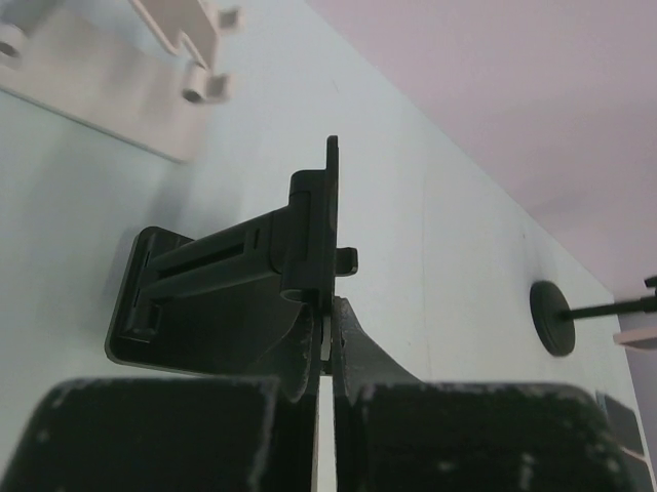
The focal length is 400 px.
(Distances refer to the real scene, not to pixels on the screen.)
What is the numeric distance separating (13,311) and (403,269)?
297 millimetres

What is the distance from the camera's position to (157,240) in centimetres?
19.8

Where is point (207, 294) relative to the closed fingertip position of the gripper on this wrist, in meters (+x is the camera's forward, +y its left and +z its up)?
(0.063, 0.064, -0.006)

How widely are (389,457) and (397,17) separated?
455 millimetres

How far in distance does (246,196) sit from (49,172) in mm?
117

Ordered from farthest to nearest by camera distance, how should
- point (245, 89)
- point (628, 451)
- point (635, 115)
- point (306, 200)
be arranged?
point (628, 451)
point (635, 115)
point (245, 89)
point (306, 200)

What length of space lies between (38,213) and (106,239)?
32 millimetres

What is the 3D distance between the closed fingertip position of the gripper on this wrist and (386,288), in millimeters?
218

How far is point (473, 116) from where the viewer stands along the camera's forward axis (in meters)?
0.50

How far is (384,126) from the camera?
43.4 cm

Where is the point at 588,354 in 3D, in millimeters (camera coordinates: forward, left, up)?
(665, -429, -176)

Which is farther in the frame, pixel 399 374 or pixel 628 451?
pixel 628 451

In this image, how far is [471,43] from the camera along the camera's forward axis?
1.373ft

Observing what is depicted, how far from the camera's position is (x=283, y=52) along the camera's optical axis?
14.02 inches

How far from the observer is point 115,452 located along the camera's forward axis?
3.1 centimetres

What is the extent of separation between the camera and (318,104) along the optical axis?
0.37 meters

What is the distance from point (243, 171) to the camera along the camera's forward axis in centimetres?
28.9

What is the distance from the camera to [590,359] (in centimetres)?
66.4

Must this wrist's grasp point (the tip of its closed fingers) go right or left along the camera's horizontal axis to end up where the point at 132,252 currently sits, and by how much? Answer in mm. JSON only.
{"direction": "left", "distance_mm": 95}

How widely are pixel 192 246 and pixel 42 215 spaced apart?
0.10m

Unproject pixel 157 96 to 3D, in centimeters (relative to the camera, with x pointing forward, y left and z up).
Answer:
(25.1, 11.0, 9.6)

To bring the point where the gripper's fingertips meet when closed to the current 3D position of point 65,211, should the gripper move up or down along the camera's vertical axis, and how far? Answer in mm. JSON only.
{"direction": "up", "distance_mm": 37}

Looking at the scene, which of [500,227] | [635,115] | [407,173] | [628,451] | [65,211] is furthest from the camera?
[628,451]

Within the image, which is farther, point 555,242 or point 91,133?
point 555,242

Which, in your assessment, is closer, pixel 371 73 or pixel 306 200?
pixel 306 200

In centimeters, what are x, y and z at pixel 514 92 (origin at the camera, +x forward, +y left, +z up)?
(46.3, -21.3, 18.2)

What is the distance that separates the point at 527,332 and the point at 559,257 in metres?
0.24
